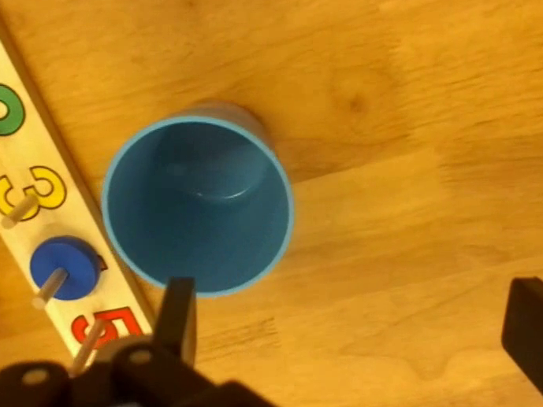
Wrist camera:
How far is pixel (67, 98) from where the picture was taken?
Looks like 30.0 cm.
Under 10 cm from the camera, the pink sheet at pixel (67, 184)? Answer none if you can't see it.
none
Any wooden number board in view?
Yes
Give me the range from the camera to pixel (160, 387).
10.2 cm or so.
